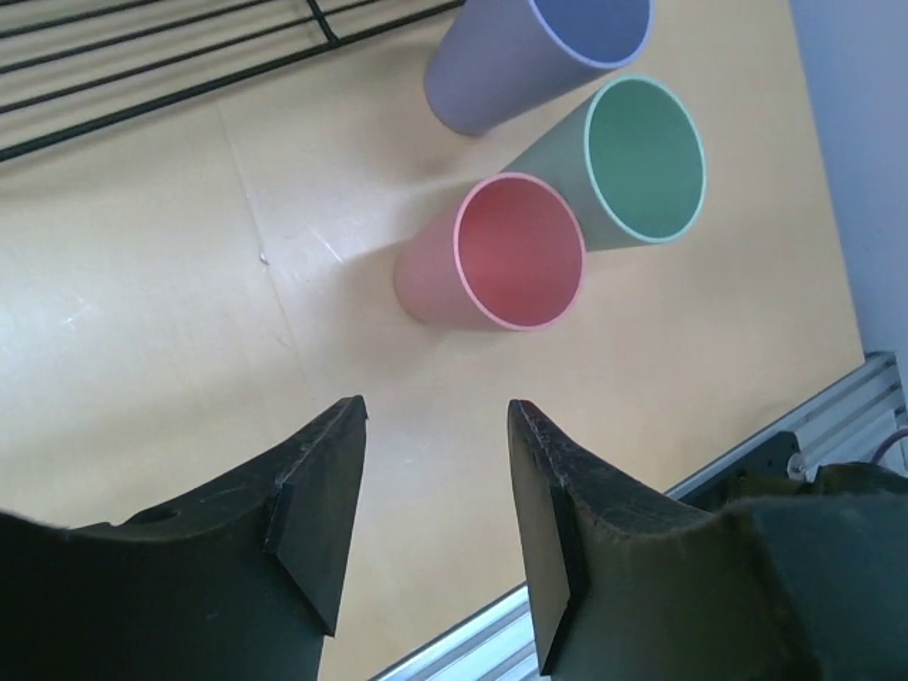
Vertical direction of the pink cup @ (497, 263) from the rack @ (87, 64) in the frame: down
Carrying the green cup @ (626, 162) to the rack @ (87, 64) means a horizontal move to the left in the frame.
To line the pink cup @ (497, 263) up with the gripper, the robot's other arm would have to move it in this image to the left.
